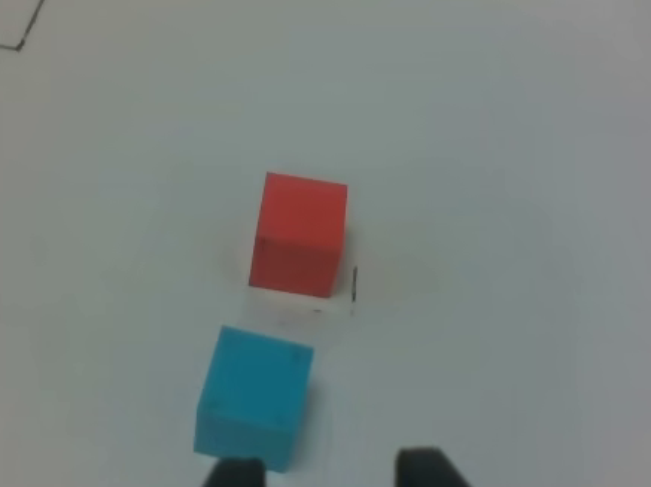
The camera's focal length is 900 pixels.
How much farther into the scene does the spot at pixel (368, 276) lie than the blue block near (253, 396)?
(A) 0.19 metres
(B) 0.09 metres
Answer:
(B)
What's the camera depth reading for the spot at pixel (179, 323)?
(A) 0.19 metres
(B) 0.41 metres
Answer:
(B)
is the spot at pixel (149, 221) further away than 1.1 metres from cam
(A) Yes
(B) No
Answer:
(B)
How far is the blue block near (253, 396) from the spot at pixel (197, 350)?
(A) 0.06 metres
(B) 0.03 metres
Answer:
(A)
Report the point-to-point distance between the spot at pixel (368, 276) and the red block near (300, 234).
(A) 0.06 metres
(B) 0.01 metres
(C) 0.03 metres
Answer:
(A)
How far is the red block near (300, 234) from me, looking through this camera?
(A) 2.53 metres
(B) 0.75 metres
(C) 1.38 metres
(D) 0.41 metres
Answer:
(D)
Distance, the spot at pixel (179, 323) to the spot at pixel (9, 440)?
(A) 0.04 metres
(B) 0.06 metres
(C) 0.09 metres
Answer:
(C)
Depth estimate for the spot at pixel (329, 218), please.
(A) 0.70 metres
(B) 0.41 metres
(C) 1.18 metres
Answer:
(B)
